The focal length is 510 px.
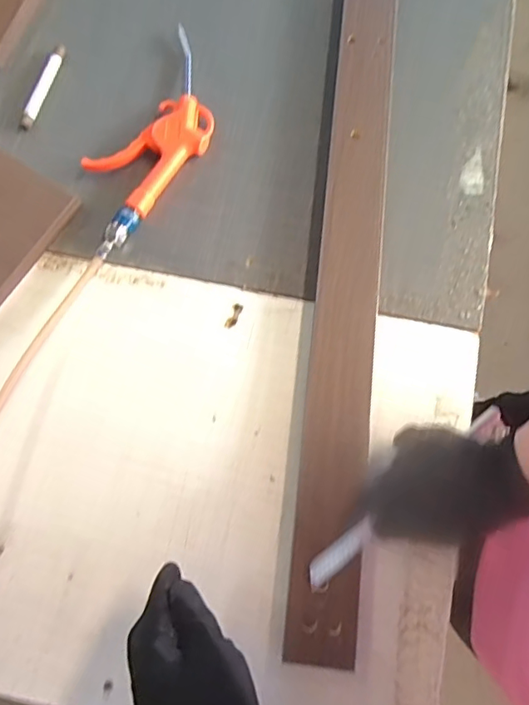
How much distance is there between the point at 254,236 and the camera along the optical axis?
530 millimetres

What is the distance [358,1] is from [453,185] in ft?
0.780

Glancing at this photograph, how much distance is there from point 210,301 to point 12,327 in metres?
0.196

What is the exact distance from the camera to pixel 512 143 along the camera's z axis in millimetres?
1315

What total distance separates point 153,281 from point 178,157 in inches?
5.39

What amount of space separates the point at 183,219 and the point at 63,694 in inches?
17.58

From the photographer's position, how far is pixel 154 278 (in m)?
0.515

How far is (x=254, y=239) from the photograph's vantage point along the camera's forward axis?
0.528m

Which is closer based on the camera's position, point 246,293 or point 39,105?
point 246,293

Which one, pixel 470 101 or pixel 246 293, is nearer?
pixel 246 293

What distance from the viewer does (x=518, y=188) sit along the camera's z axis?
4.219 feet

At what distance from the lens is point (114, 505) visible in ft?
1.529

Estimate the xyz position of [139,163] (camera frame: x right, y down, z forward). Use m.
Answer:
(-0.132, -0.199, 0.537)

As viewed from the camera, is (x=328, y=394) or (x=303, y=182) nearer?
(x=328, y=394)

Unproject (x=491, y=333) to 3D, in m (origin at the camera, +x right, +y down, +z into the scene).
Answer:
(0.536, -0.044, 1.203)

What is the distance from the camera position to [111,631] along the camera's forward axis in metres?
0.440

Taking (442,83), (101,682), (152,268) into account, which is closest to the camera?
(101,682)

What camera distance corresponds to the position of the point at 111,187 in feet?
1.752

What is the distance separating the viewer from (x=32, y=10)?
58.6 cm

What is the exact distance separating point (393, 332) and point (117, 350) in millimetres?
269

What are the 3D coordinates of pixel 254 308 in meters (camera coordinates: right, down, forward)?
(-0.010, -0.044, 0.505)

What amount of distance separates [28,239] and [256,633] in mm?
428

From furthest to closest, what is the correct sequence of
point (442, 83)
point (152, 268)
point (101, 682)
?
point (442, 83)
point (152, 268)
point (101, 682)
